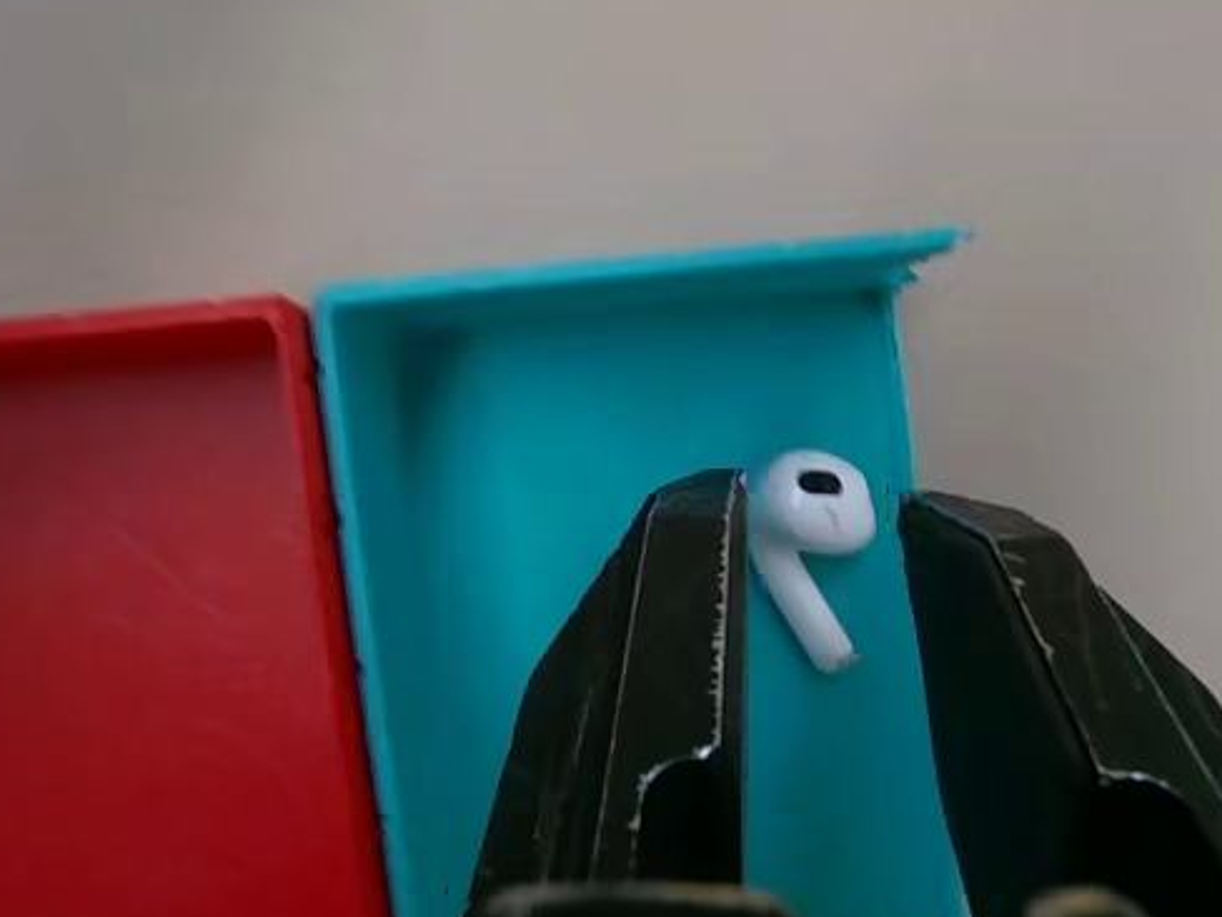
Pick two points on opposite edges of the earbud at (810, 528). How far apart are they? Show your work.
Actual size ≈ 3.2 cm
Endpoints: (806, 656), (814, 449)
Size in the image = sqrt((814 - 806)^2 + (656 - 449)^2) = 207 px
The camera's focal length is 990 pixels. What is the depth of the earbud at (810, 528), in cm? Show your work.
Depth = focal length * actual size / size in the image = 990 * 3.2 / 207 = 15.3 cm
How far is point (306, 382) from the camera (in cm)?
12.6
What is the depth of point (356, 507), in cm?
12.2
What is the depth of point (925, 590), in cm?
9.2
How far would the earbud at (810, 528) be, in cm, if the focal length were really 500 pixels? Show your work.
Depth = focal length * actual size / size in the image = 500 * 3.2 / 207 = 7.7 cm
